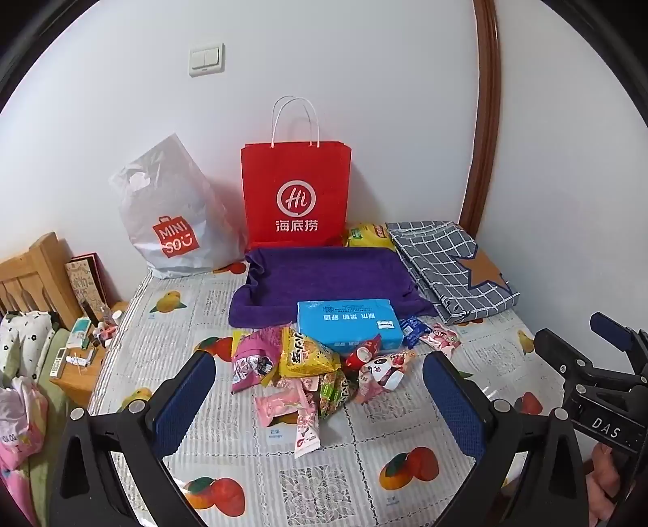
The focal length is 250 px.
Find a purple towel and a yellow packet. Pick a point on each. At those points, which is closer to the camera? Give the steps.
Purple towel: pixel (284, 277), depth ≈ 53.9 cm
Yellow packet: pixel (304, 357), depth ≈ 30.1 cm
Compare the depths: 30.1 < 53.9
Closer to the camera: yellow packet
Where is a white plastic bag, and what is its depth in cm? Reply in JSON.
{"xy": [174, 218], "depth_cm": 43.4}
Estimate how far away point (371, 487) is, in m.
0.217
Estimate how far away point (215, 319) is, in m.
0.431
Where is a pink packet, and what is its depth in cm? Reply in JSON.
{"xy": [282, 403], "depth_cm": 27.8}
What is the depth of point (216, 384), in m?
0.325
